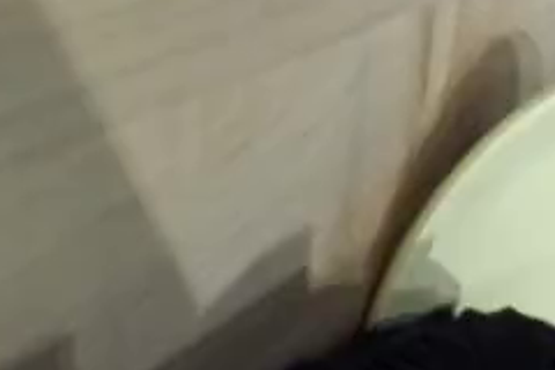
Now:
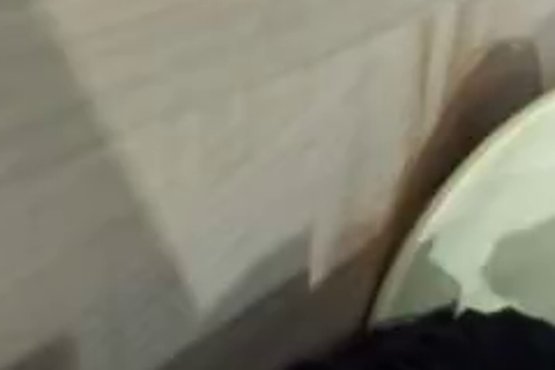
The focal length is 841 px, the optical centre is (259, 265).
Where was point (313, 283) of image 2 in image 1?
[313, 280]
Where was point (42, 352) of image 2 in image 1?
[39, 348]
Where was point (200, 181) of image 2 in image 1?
[198, 171]
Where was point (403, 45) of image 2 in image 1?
[404, 34]
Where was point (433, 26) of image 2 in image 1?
[434, 16]
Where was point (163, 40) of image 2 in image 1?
[160, 27]
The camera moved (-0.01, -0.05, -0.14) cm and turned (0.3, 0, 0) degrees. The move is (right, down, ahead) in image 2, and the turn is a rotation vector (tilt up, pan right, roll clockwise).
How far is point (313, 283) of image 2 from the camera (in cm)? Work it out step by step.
Same point in image 1: (313, 280)
Lens distortion: small
Corrected for the turn = (313, 280) rotated by (-0.3, 0, 0) degrees = (313, 284)
Parallax in y = 284 − 283 = 1 px, too small to triangulate
Depth by eye ≈ 15.9 cm
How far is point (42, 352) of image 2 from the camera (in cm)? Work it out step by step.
Same point in image 1: (39, 348)
Lens distortion: small
Corrected for the turn = (39, 348) rotated by (-0.3, 0, 0) degrees = (39, 352)
Parallax in x = 39 − 42 = -3 px, too small to triangulate
Depth by eye ≈ 10.0 cm
